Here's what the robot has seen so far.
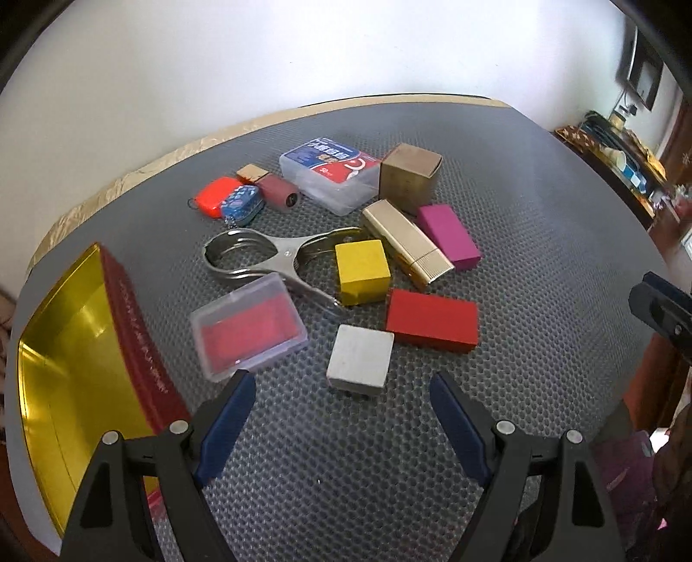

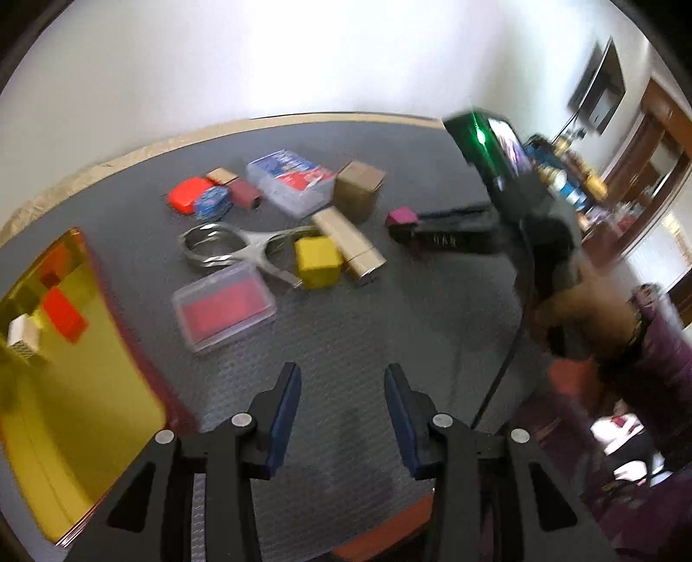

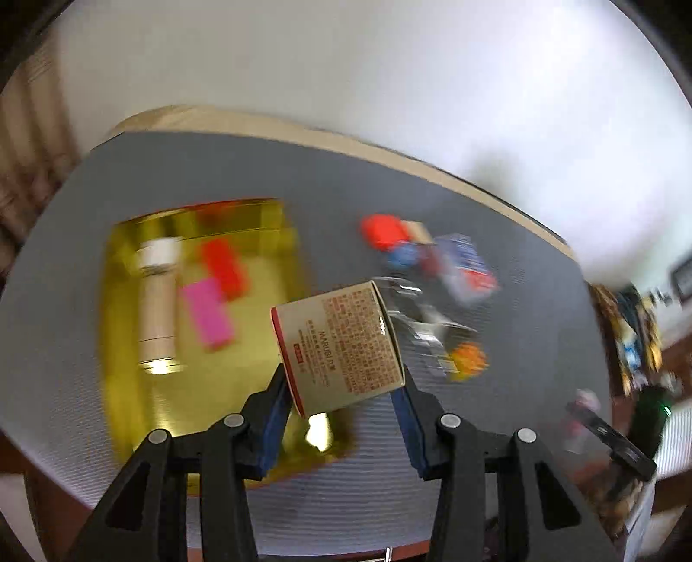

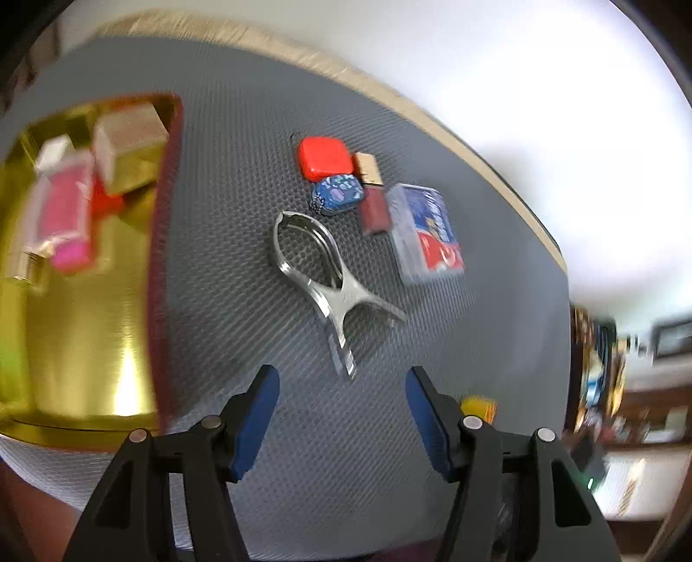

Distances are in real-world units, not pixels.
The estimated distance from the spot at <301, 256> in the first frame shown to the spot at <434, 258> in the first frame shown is 10.8 cm.
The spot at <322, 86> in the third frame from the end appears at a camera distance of 41.2 cm.
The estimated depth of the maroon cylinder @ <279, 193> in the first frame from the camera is 25.2 cm.
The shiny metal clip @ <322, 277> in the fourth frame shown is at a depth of 20.8 cm.
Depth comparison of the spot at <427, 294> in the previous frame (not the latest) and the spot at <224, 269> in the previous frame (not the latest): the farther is the spot at <427, 294> in the previous frame (not the latest).
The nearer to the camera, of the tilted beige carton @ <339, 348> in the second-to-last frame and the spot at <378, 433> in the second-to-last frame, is the tilted beige carton @ <339, 348> in the second-to-last frame.
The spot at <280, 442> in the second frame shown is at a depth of 7.6 cm.
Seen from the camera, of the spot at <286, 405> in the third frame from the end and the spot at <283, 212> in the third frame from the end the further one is the spot at <283, 212> in the third frame from the end.
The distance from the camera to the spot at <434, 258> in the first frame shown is 19.9 cm.
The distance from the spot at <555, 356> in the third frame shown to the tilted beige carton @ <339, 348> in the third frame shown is 47.8 cm.
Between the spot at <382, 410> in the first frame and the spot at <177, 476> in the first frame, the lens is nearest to the spot at <177, 476> in the first frame.
